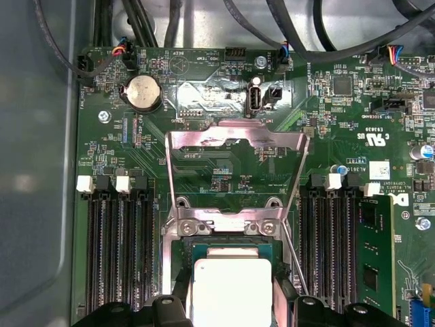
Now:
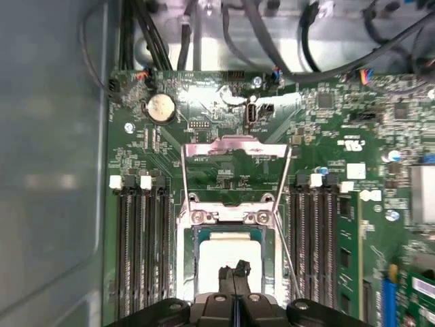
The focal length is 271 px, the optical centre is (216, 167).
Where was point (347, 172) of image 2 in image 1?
[369, 172]
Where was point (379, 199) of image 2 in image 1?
[407, 204]
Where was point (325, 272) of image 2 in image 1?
[344, 293]
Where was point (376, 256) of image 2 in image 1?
[404, 273]
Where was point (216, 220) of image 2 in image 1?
[211, 230]
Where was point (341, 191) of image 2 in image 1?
[366, 194]
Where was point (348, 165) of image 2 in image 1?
[370, 163]
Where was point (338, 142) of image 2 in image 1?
[358, 136]
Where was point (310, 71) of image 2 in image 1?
[324, 50]
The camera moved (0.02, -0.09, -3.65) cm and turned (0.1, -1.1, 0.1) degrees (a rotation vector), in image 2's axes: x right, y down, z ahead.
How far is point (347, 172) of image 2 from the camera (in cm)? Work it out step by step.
Same point in image 1: (369, 172)
Lens distortion: small
Without the rotation = (369, 172) rotated by (-0.1, 1.1, -0.1) degrees = (376, 172)
Parallax in x = 376 - 347 = 29 px
Pixels from centre = 376 - 216 = 160 px
Depth = (focal length * move right - pixels from centre * move ahead) / parallax = (271 * 0.02 - 160 * (-3.65)) / 29 = (5.42 - (-584)) / 29 = 589.42 / 29 = 20.3 cm
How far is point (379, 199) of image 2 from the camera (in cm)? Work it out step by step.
Same point in image 1: (407, 204)
Lens distortion: small
Without the rotation = (407, 204) rotated by (-0.1, 1.1, -0.1) degrees = (415, 205)
Parallax in x = 415 - 379 = 36 px
Pixels from centre = 415 - 216 = 199 px
Depth = (focal length * move right - pixels from centre * move ahead) / parallax = (271 * 0.02 - 199 * (-3.65)) / 36 = (5.42 - (-726.35)) / 36 = 731.77 / 36 = 20.3 cm
